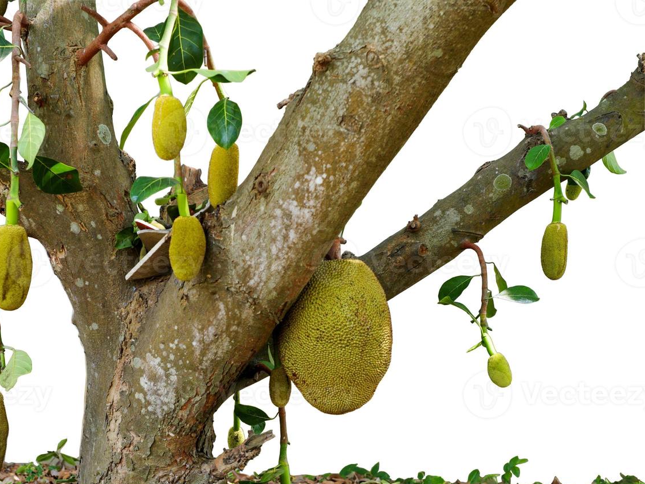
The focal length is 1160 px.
<question>Is the width of the large ripe jackfruit at (338, 337) above 0.57 metres? (Y/N)</question>
<answer>N</answer>
